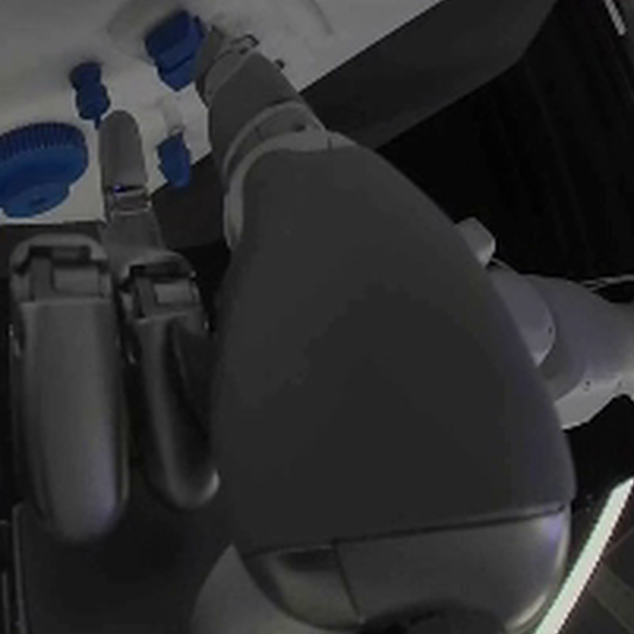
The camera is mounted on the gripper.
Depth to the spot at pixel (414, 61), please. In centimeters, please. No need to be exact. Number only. 34
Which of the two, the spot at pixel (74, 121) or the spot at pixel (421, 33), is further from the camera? spot at pixel (421, 33)
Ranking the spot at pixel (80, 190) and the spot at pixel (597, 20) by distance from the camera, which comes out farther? spot at pixel (597, 20)
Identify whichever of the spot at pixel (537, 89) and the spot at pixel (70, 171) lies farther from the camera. spot at pixel (537, 89)
